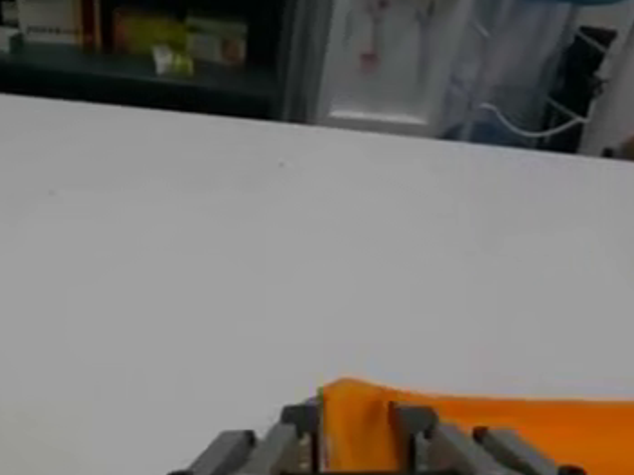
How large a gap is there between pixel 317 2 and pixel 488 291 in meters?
1.165

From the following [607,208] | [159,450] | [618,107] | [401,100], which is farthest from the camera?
[618,107]

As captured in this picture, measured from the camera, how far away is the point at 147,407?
205 millimetres

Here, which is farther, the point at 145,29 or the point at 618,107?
the point at 618,107

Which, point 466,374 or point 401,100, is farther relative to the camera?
point 401,100

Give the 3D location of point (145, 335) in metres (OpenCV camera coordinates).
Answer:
(-0.067, 0.038, 0.232)

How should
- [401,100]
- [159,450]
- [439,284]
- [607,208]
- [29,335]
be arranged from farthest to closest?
1. [401,100]
2. [607,208]
3. [439,284]
4. [29,335]
5. [159,450]

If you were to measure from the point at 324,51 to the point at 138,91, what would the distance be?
1.478 feet

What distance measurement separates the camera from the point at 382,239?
12.27 inches

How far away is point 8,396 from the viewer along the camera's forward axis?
20.0 centimetres

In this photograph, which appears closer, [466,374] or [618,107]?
[466,374]

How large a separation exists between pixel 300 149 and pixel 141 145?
0.314 feet

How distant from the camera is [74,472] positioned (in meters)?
0.181

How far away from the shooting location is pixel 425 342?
252 millimetres

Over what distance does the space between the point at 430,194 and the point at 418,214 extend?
0.091 ft

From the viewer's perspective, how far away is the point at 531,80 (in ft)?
5.536

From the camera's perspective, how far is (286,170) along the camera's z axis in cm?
35.4

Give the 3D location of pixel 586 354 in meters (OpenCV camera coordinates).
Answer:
(0.121, 0.053, 0.262)

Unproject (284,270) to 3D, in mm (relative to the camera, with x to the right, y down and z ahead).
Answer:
(-15, 15, 279)

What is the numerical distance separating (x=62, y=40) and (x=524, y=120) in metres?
1.170

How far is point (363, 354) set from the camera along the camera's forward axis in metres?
0.241

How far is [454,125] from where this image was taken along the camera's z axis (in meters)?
1.601

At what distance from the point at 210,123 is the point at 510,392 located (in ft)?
0.821
